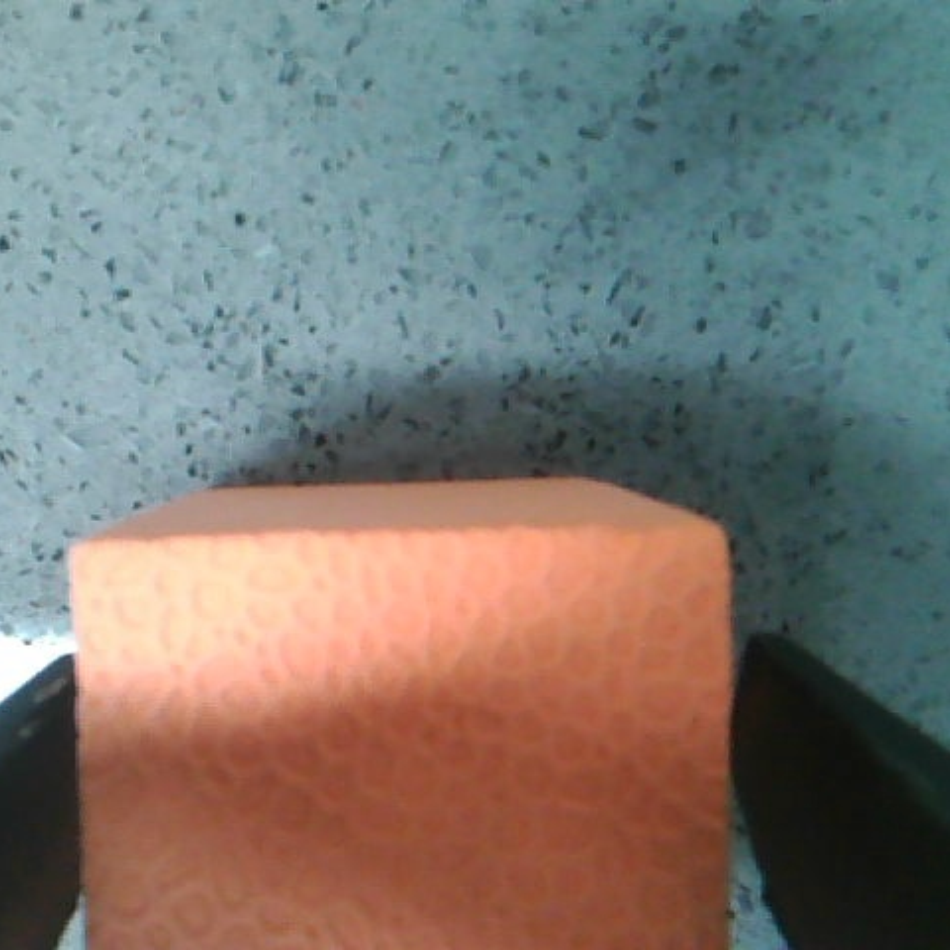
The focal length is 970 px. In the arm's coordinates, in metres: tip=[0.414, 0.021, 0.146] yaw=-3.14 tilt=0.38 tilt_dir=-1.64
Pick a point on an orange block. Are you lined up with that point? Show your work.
Orange block: at (394, 717)
Spot straight below the gripper: (442, 719)
Gap right in the image ~ -0.005 m
Gap up in the image ~ 0.007 m
Image right, in the arm's axes = (cos(yaw), sin(yaw)) = (cos(-3.14), sin(-3.14)) = (-1.000, -0.002)
Image up, in the arm's axes = (-sin(yaw), cos(yaw)) = (0.002, -1.000)
Move = gap right * image right + gap up * image up = -0.005 * (-1.000, -0.002) + 0.007 * (0.002, -1.000) = (0.005, -0.007) m
Goal = tip + move = (0.414, 0.021) + (0.005, -0.007) = (0.419, 0.014) m
Distance to move = sqrt(0.005**2 + (-0.007)**2) = 0.009 m
Lined up (within 0.02 m)? 0.009 < 0.02, so yes
